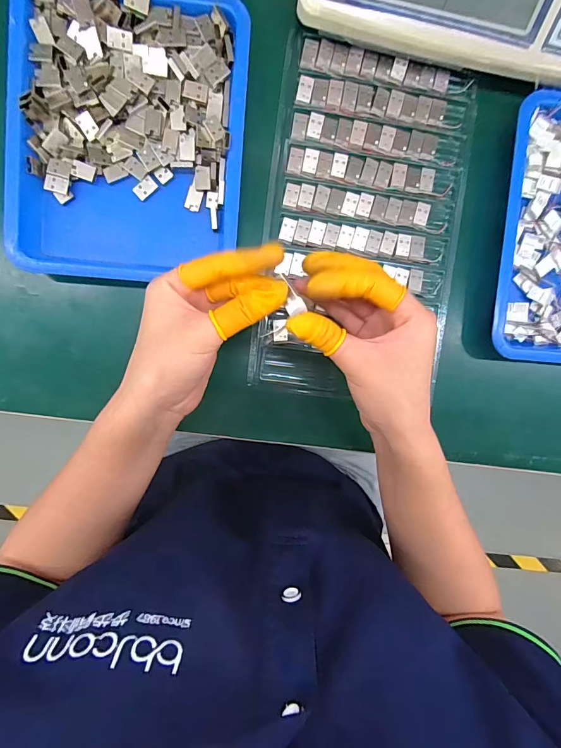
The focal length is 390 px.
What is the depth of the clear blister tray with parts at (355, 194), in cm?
32.9
